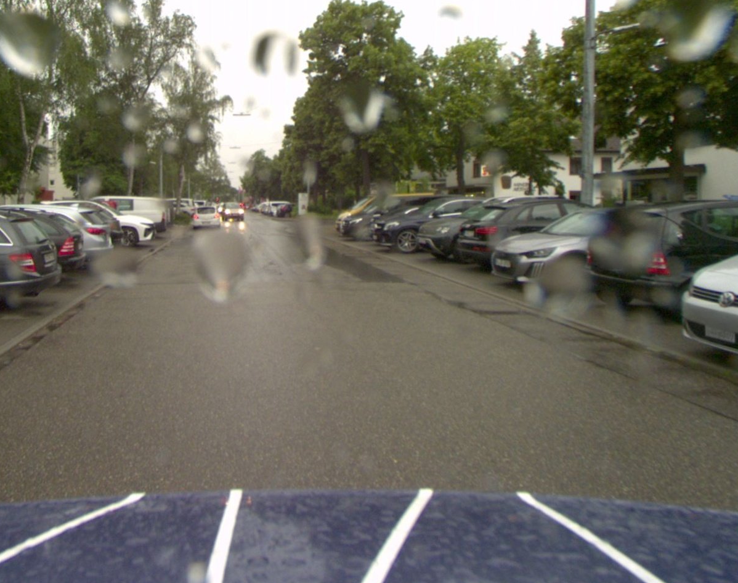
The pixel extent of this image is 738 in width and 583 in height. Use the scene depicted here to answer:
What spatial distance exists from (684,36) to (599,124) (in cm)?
325

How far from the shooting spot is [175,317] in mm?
8037

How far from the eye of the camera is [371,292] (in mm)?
10917

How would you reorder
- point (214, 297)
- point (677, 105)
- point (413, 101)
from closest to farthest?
point (214, 297) → point (677, 105) → point (413, 101)

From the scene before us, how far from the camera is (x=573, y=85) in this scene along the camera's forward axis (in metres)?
20.6

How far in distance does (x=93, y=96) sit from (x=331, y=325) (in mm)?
27168

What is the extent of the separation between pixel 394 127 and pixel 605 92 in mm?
13636

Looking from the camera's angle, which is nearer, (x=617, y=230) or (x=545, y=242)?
(x=617, y=230)

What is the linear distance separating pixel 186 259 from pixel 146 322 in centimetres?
870

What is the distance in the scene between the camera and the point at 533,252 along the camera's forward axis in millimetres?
10826

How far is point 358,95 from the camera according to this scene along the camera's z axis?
99.0 feet

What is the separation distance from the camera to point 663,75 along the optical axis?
60.9ft

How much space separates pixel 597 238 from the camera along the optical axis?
8.83 metres

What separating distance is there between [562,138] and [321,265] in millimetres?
18598

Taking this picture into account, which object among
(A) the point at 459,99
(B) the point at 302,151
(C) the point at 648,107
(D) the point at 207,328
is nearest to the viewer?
(D) the point at 207,328

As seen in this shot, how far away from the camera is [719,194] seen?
32139 millimetres

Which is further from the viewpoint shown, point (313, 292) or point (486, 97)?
point (486, 97)

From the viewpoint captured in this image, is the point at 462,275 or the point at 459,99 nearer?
the point at 462,275

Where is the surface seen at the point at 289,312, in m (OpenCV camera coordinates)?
(-1.27, 0.33, 8.55)

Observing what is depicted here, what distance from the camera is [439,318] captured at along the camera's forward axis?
8.92 meters

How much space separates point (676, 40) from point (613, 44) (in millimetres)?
3018

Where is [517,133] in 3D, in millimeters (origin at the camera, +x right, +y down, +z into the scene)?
(6564, -7482, 27820)

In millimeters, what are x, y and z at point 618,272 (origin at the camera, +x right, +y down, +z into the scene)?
(3245, -340, 8785)
